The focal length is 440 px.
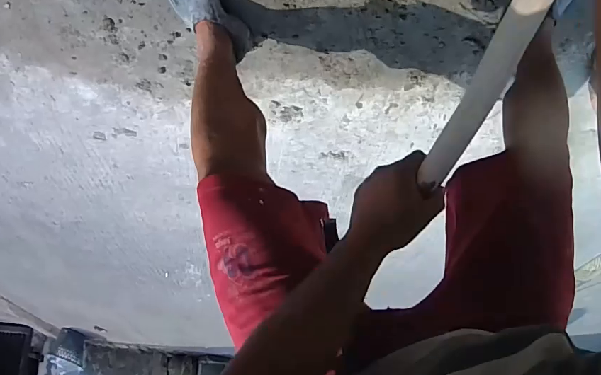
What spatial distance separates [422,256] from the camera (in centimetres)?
179.1

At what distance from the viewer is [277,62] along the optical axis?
100.6 centimetres

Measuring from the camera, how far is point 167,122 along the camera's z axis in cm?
117.0

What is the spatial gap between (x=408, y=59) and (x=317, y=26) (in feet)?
0.793

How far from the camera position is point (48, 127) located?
1214 mm

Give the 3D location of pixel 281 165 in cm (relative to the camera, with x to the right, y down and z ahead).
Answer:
(-5.7, -6.7, 132.5)

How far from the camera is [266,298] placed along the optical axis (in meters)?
0.533

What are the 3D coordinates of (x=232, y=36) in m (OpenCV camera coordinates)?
(-0.145, -0.308, 0.863)

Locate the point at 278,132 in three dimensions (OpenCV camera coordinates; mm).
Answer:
(-62, -152, 1207)

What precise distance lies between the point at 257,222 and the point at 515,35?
14.72 inches

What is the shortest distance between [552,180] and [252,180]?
0.457 metres

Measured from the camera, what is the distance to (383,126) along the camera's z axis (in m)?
1.194

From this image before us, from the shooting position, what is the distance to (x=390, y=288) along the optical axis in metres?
1.762

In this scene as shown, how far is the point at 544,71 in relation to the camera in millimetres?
762

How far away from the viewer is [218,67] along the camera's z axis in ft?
2.568

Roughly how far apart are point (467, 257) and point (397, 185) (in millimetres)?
210
